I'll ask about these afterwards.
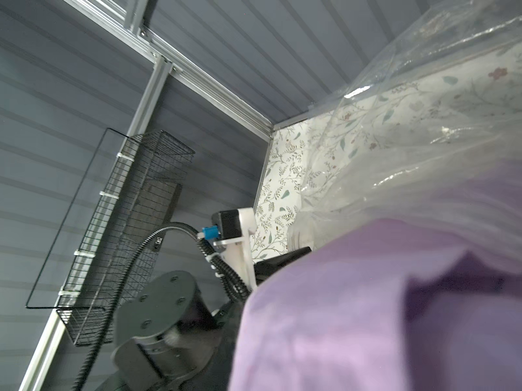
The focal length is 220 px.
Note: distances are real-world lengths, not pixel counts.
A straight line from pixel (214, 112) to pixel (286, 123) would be 23.8 cm long.
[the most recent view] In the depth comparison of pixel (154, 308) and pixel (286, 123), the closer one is pixel (154, 308).
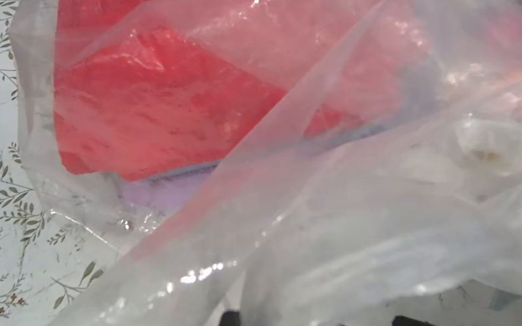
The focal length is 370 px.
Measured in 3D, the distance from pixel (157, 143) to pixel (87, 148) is 4.5 cm.
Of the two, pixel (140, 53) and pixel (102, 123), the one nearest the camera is pixel (140, 53).
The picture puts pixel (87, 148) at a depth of 23.0 cm.
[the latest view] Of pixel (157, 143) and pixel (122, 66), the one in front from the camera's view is pixel (122, 66).
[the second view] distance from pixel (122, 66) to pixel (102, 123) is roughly 4.3 cm
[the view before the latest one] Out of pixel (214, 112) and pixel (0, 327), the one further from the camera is pixel (214, 112).
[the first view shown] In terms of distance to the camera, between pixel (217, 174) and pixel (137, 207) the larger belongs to pixel (217, 174).
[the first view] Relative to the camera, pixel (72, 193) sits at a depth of 45.8 cm.
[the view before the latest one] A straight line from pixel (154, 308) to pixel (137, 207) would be 40.7 cm long.
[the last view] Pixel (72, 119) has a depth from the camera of 21.8 cm.
